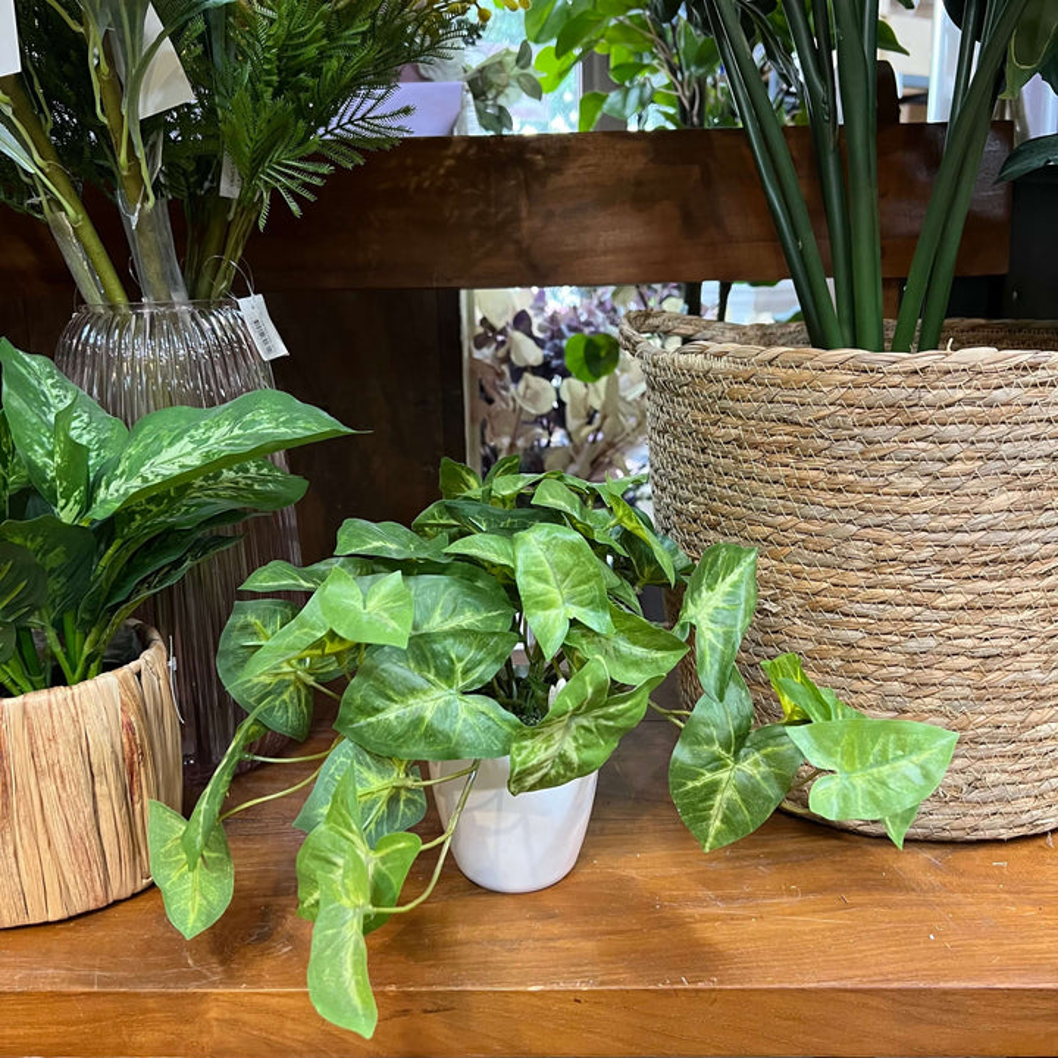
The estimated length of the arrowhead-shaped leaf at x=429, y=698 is 97 millimetres.
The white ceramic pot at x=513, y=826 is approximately 88 millimetres in width.
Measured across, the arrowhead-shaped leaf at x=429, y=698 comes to 67 millimetres.
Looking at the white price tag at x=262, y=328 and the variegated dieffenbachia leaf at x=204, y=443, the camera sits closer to the variegated dieffenbachia leaf.
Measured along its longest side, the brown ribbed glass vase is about 312 millimetres.
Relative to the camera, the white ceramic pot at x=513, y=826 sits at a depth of 942 millimetres.
